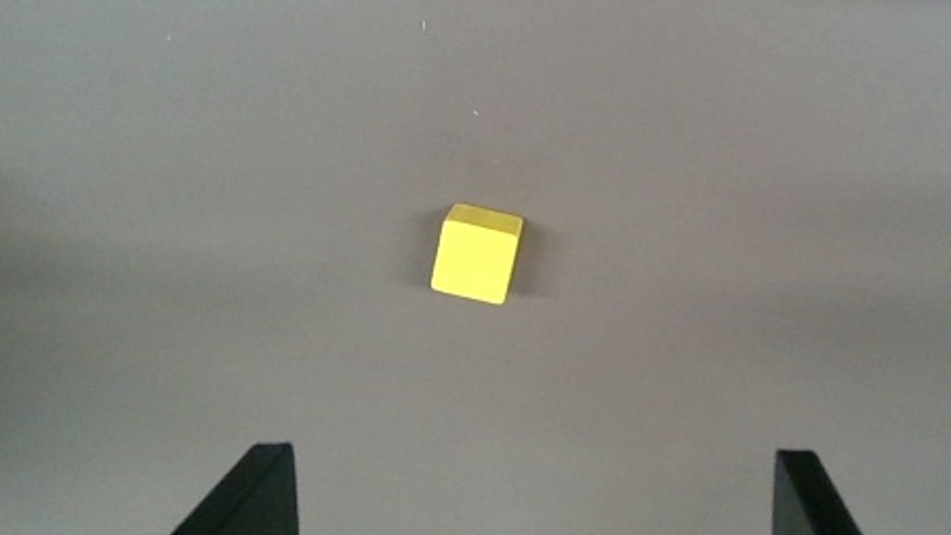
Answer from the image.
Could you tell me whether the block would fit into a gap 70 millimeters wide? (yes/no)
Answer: yes
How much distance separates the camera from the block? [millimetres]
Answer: ~534 millimeters
